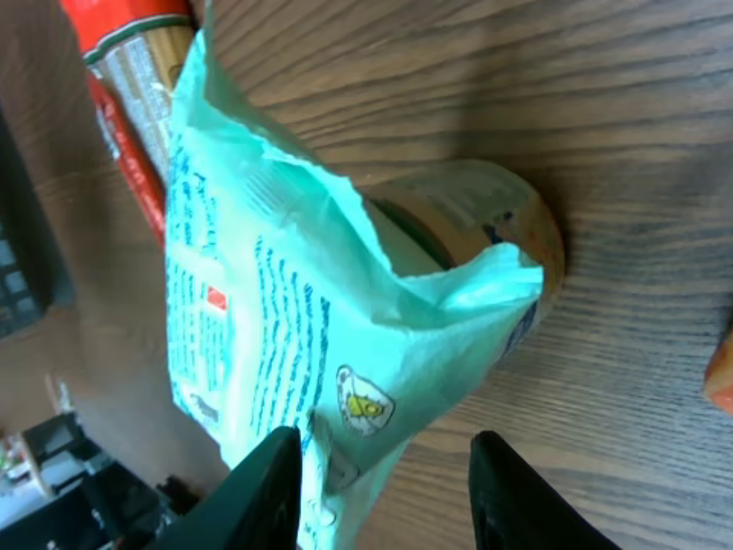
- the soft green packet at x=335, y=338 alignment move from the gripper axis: Left: 8 mm, up: 29 mm.
